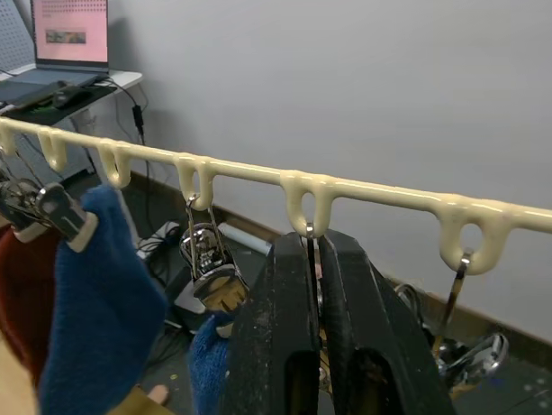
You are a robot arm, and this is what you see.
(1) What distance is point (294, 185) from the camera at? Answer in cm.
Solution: Point (294, 185) sits about 9.9 centimetres away.
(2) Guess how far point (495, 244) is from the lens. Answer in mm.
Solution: Its depth is about 88 millimetres.
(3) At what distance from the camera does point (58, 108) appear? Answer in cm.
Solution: It's 94.6 centimetres away.
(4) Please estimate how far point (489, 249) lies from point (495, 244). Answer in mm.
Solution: Looks like 2 millimetres.
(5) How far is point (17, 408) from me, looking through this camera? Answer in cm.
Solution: 32.6 centimetres from the camera.
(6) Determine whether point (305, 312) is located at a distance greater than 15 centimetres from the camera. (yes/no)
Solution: no
